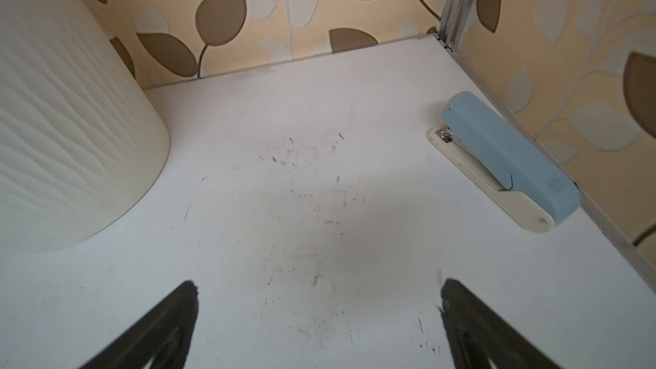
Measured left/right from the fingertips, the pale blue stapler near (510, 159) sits 189 mm right.
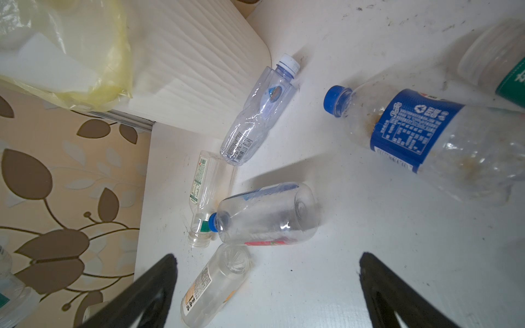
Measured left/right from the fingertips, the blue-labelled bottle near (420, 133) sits 112 mm right.
